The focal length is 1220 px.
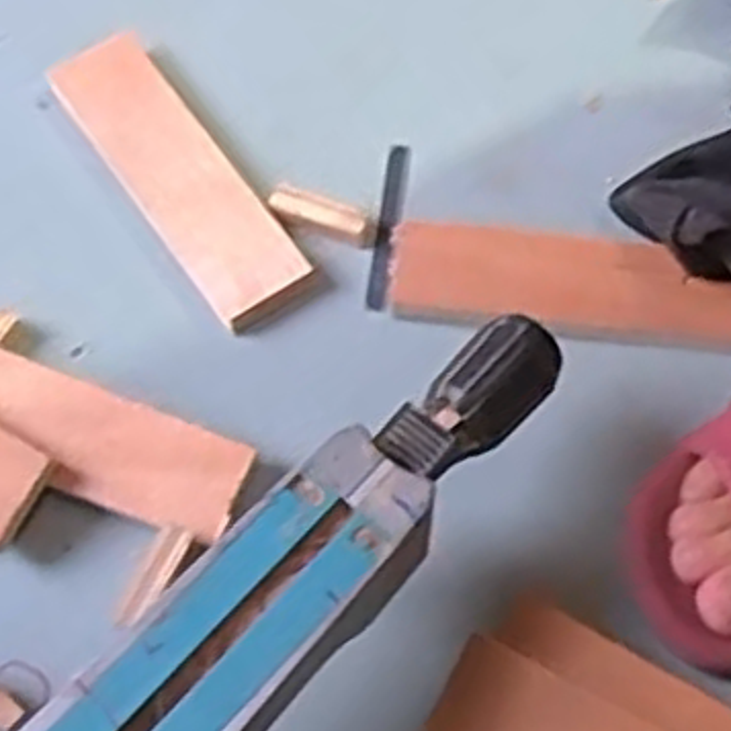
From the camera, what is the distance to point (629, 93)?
2.246ft

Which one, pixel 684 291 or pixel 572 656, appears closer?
pixel 572 656

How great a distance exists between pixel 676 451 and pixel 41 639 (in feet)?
0.996

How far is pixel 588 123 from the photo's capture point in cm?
67.5

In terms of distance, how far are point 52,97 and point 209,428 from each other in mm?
227

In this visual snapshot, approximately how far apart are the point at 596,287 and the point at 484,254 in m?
0.059

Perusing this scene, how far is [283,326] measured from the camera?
0.622m

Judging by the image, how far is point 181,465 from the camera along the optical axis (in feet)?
1.851

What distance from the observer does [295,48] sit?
2.335ft

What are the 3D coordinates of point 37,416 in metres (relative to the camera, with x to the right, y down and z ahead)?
(-0.152, 0.024, 0.567)

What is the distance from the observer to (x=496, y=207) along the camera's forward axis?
64.8cm

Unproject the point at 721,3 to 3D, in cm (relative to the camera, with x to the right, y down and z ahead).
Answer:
(19.5, -19.7, 69.3)

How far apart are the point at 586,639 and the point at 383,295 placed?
0.209m

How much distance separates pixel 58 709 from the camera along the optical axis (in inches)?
16.93

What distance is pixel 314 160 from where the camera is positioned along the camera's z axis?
66.5cm

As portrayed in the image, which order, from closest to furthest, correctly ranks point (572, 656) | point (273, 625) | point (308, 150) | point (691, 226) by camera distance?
point (273, 625) < point (572, 656) < point (691, 226) < point (308, 150)

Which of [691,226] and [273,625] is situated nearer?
[273,625]

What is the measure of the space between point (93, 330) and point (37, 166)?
0.111 metres

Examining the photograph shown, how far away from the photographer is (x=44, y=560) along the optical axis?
0.562 m

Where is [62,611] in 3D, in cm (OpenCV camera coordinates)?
(-13.9, 11.3, 55.3)

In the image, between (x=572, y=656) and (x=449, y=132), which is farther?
(x=449, y=132)

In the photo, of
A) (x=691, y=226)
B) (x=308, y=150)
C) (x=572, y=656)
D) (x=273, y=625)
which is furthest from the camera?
(x=308, y=150)

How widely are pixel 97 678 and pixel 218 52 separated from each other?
0.399 meters
